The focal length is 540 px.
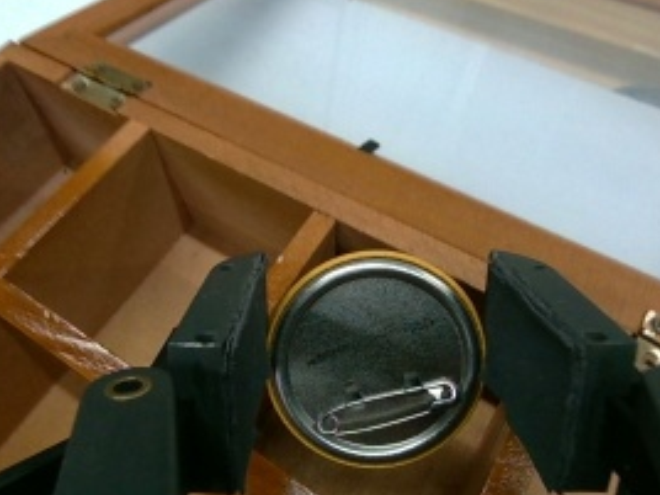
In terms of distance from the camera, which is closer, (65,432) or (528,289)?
(528,289)

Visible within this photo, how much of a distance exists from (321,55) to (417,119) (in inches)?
2.21

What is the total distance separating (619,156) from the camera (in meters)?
0.20

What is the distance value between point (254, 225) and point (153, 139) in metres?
0.04

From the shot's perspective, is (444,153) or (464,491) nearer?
(464,491)

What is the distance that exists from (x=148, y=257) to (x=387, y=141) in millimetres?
99

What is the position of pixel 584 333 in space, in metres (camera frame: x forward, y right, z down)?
(0.070, 0.033, 0.011)

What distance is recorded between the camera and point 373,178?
5.69 inches

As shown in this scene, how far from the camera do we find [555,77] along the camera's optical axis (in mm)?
226

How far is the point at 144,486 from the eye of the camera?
5.0 cm

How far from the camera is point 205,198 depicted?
0.17 metres

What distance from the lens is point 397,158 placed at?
20.5cm

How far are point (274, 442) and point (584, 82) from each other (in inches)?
7.44

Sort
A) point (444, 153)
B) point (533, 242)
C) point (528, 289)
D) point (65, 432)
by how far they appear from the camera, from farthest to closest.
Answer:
point (444, 153)
point (65, 432)
point (533, 242)
point (528, 289)

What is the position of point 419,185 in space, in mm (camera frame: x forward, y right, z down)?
(144, 24, -16)

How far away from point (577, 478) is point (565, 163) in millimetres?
154

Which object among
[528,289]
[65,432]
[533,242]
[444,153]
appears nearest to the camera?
[528,289]

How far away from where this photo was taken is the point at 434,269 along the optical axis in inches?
3.68

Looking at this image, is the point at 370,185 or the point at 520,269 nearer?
the point at 520,269

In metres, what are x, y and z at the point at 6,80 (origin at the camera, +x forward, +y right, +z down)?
(0.177, -0.107, -0.055)

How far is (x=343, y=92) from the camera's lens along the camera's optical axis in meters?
0.23

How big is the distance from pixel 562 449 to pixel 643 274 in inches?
2.93

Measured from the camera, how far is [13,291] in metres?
0.13
